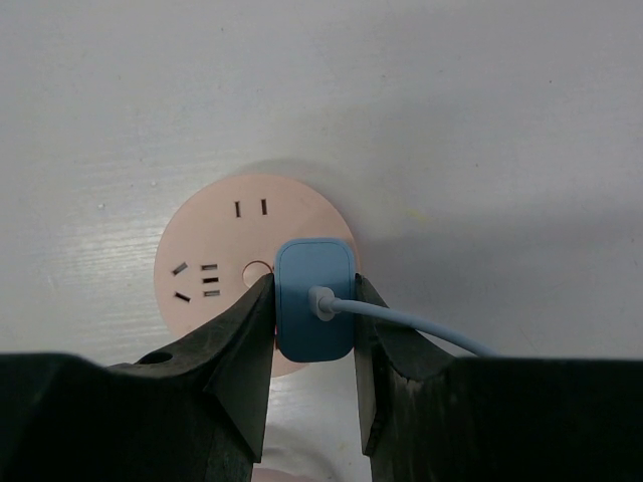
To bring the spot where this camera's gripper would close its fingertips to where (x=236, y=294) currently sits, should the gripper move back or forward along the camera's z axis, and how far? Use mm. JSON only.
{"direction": "forward", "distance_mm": 38}

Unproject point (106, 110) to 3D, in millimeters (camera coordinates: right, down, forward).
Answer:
(-122, -70, 214)

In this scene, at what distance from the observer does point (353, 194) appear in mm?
220

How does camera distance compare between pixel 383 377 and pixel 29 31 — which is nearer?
pixel 383 377

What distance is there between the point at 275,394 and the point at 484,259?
0.455 ft

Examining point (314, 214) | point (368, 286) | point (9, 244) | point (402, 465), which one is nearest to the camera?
point (402, 465)

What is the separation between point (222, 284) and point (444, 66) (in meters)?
0.171

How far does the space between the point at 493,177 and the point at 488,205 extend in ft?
0.054

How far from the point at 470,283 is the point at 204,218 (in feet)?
0.484

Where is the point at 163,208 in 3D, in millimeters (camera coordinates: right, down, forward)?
(-91, -17, 215)

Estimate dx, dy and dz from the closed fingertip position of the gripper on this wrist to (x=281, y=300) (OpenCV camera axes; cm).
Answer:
(-1.1, 0.2, -1.5)

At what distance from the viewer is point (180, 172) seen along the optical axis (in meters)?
0.215

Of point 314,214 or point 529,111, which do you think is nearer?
point 314,214

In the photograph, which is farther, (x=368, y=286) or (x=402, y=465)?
(x=368, y=286)

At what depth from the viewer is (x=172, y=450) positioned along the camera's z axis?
6.1cm

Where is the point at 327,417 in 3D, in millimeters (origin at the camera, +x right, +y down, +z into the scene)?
(-1, 99, 217)

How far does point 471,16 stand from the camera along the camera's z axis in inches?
8.84

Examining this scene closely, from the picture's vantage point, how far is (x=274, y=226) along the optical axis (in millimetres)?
188

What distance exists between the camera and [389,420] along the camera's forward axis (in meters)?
0.065

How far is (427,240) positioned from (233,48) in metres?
0.152

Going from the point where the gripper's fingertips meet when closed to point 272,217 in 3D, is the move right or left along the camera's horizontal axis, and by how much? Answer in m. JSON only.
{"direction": "left", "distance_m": 0.022}

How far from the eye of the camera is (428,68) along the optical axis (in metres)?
0.223

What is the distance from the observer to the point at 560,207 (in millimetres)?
225

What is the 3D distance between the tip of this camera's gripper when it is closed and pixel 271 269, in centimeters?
4.5

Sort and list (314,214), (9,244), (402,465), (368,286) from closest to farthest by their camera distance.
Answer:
(402,465)
(368,286)
(314,214)
(9,244)

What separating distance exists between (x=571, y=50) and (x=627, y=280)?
0.138 m

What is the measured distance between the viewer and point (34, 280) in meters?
0.211
